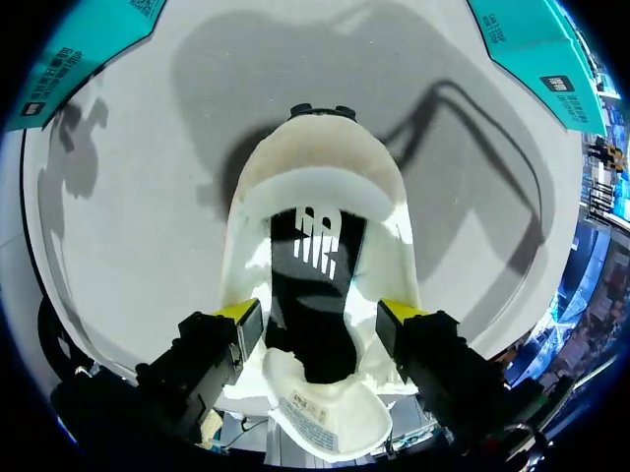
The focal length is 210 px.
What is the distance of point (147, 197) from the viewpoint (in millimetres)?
147

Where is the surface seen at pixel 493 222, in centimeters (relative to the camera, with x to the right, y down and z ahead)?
(21.8, -0.6, 19.0)

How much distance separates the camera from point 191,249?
16.7cm

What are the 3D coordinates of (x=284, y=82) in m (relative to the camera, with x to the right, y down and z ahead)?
(-0.025, -0.114, 0.134)

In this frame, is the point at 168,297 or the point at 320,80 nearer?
the point at 320,80

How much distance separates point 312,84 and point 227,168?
0.312 feet

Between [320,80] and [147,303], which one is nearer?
[320,80]

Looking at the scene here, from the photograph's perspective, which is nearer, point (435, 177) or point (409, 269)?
point (409, 269)

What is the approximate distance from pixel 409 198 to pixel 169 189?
21.3 centimetres

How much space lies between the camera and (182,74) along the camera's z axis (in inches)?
4.63

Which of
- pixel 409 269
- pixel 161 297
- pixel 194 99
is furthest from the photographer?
pixel 161 297

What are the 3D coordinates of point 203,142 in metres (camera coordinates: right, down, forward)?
(-0.092, -0.069, 0.141)

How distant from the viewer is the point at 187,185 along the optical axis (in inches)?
5.91

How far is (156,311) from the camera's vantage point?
18.5 centimetres

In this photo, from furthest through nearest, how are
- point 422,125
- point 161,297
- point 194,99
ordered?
1. point 161,297
2. point 422,125
3. point 194,99

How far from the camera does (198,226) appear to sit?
162mm

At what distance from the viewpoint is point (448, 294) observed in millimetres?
213

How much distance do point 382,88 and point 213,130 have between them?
143mm

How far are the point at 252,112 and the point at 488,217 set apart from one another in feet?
0.887

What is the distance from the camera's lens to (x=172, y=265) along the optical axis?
170 mm

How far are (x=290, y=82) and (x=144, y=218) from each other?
0.184m

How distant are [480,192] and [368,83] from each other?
16.4 cm

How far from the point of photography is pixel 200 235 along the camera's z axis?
0.539ft
